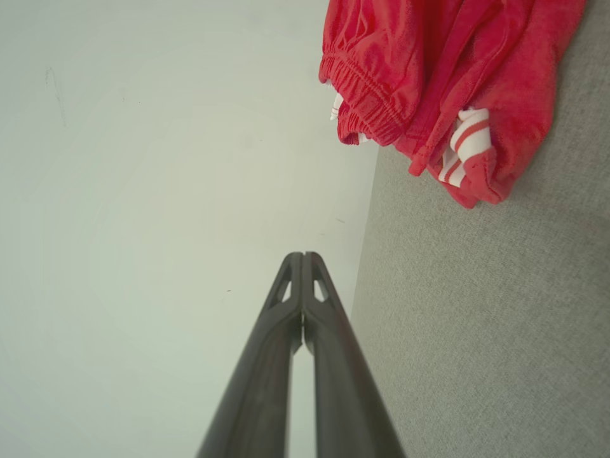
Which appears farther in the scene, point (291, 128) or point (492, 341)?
point (291, 128)

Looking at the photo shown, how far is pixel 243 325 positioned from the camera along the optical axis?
29.36 inches

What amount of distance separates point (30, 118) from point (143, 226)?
0.827 feet

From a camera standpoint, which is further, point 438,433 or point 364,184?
point 364,184

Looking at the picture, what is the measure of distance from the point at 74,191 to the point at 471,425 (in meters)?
0.69

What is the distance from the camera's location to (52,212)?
59.7cm

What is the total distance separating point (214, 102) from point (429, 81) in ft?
1.42

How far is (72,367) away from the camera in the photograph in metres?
0.81

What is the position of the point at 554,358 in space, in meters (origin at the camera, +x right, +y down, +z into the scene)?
(0.108, 0.056, 0.130)

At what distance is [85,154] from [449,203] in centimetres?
60.0

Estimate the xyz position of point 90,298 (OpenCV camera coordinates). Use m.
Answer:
(-0.480, 0.156, 0.699)

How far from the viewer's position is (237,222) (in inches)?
24.30

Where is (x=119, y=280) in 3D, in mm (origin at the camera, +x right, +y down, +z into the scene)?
(-399, 111, 677)

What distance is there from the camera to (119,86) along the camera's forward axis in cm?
49.6

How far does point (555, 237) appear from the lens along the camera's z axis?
0.425 feet

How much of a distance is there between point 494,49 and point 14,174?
0.74 metres

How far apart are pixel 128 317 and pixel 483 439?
763mm

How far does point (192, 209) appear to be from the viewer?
0.60 metres

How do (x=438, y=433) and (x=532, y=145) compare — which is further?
(x=438, y=433)

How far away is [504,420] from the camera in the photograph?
156 mm

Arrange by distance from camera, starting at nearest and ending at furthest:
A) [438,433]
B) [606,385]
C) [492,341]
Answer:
[606,385], [492,341], [438,433]

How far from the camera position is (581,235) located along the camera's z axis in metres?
0.12

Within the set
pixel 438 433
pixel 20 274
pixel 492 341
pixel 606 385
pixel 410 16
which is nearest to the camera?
pixel 606 385
